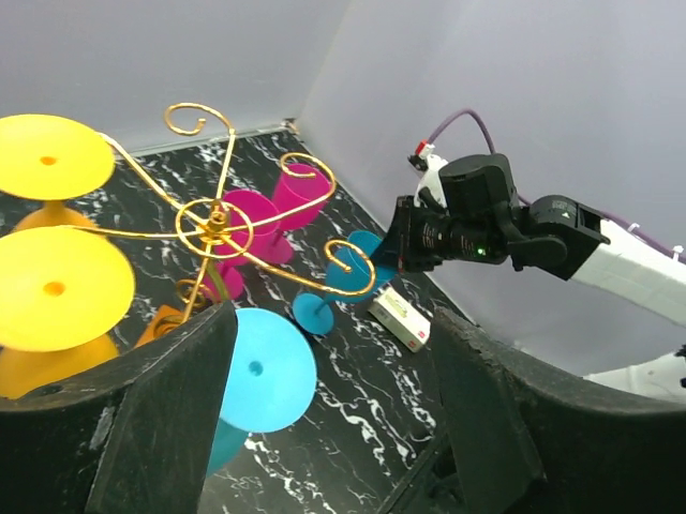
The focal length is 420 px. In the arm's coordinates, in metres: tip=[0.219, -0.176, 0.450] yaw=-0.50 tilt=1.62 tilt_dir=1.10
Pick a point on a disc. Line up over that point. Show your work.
Disc: at (68, 284)
Spot straight below the gripper: (239, 424)
Offset right in the image ≈ -0.104 m
Offset up in the image ≈ 0.049 m
Image right, in the arm's axes = (cos(yaw), sin(yaw)) = (cos(-0.50), sin(-0.50)) = (0.878, -0.479)
Image up, in the arm's axes = (-sin(yaw), cos(yaw)) = (0.479, 0.878)
Move = offset right × image right + offset up × image up = -0.104 × (0.878, -0.479) + 0.049 × (0.479, 0.878) = (-0.068, 0.093) m
New position = tip + move = (0.219, -0.176) + (-0.068, 0.093) = (0.151, -0.083) m
Length of the move = √((-0.068)² + 0.093²) = 0.115 m
Lined up before the move (within 0.02 m)? 0.115 ≥ 0.02, so no
